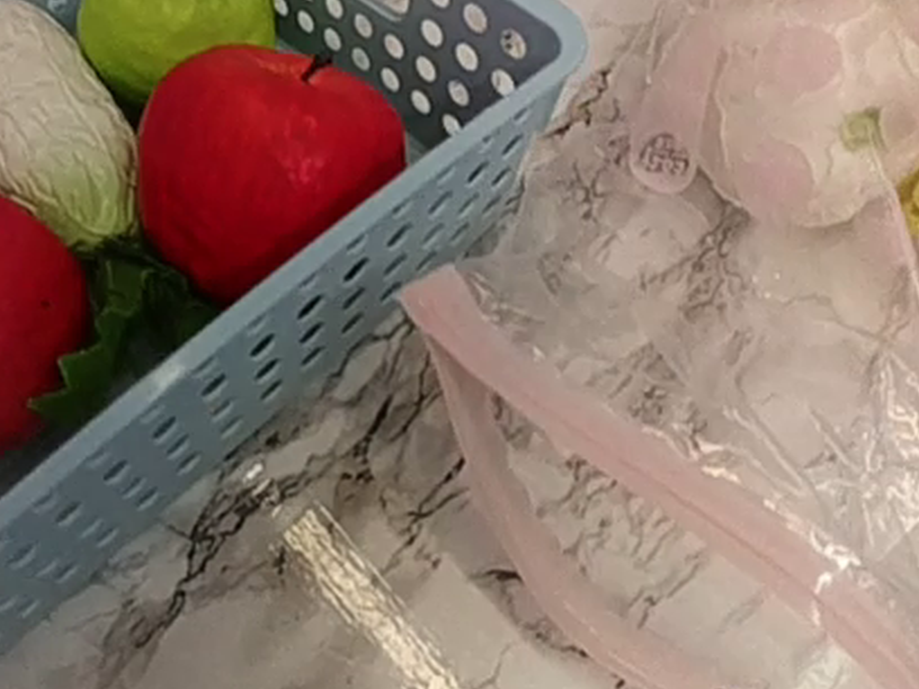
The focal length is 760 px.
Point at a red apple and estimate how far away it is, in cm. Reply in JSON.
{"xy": [262, 140], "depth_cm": 17.7}
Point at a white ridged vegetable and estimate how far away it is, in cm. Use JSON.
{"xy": [46, 138], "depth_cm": 20.5}
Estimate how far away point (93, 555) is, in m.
0.191
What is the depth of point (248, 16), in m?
0.232
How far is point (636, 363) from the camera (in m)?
0.237
